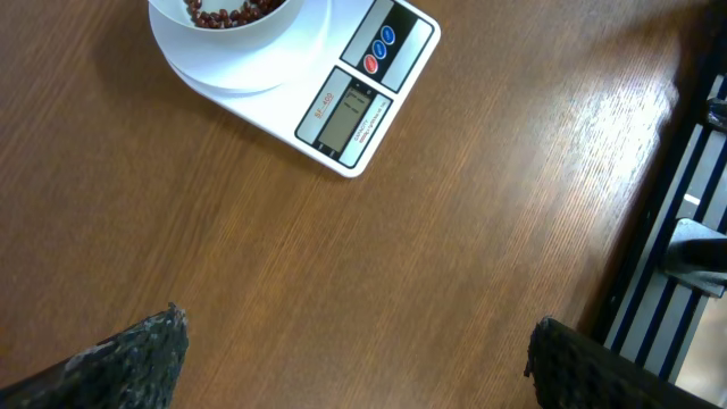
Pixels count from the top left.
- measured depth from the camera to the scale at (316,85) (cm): 29.7
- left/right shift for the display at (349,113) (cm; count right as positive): -1.2
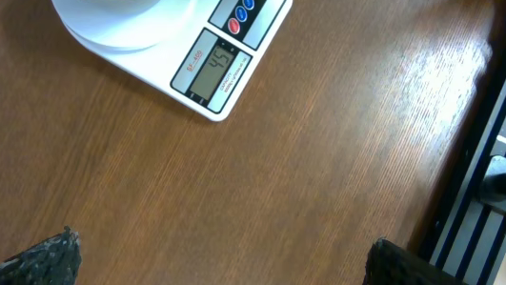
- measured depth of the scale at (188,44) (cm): 29.7
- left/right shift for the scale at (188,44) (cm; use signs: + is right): -3.8
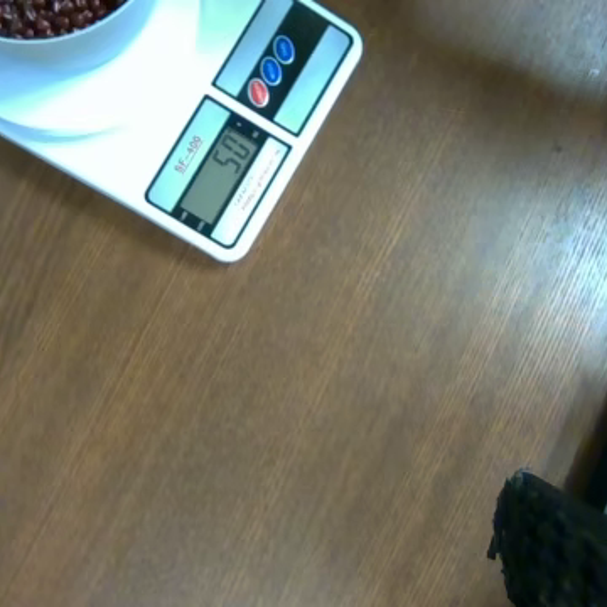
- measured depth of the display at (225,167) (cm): 29.8
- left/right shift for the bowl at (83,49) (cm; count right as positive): -7.6
